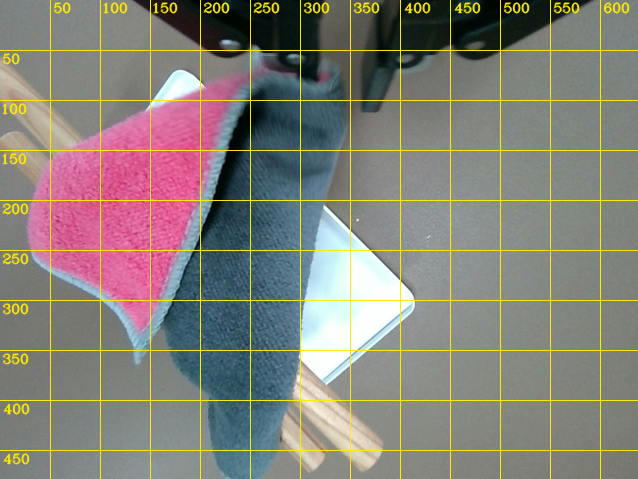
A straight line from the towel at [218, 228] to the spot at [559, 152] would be 22 centimetres long.
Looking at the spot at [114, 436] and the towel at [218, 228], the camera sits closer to the towel at [218, 228].
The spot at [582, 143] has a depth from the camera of 23 centimetres.
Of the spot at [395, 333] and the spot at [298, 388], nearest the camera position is the spot at [298, 388].
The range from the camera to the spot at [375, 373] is 28 centimetres.
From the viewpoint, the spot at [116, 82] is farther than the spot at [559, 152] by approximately 5 centimetres.
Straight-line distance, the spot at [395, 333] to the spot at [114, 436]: 27 centimetres.
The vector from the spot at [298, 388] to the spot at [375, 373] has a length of 15 centimetres.
